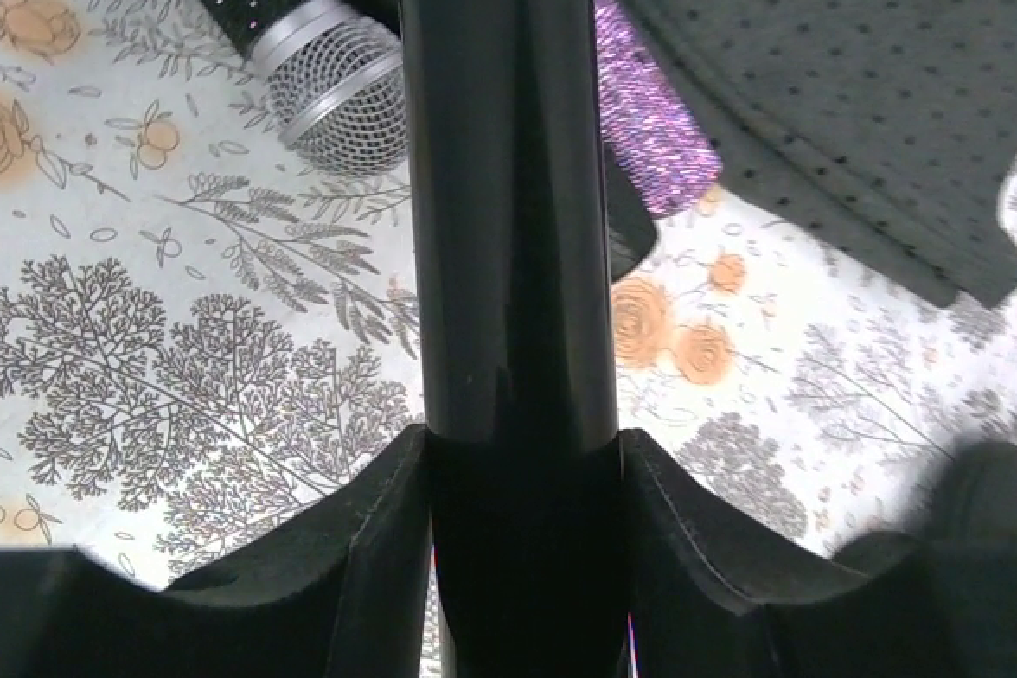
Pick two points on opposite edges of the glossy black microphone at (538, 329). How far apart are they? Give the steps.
Real span: about 3.2 cm
Edges: (420, 335), (608, 327)
Span in the image = sqrt((608 - 420)^2 + (335 - 327)^2) = 188 px
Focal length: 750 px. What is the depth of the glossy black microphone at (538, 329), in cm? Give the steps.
Depth = focal length * real span / span in the image = 750 * 3.2 / 188 = 12.8 cm
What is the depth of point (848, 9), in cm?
35.1
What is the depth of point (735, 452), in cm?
35.0
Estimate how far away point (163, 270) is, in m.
0.245
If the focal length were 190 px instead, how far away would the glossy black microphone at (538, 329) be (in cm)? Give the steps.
Depth = focal length * real span / span in the image = 190 * 3.2 / 188 = 3.2 cm
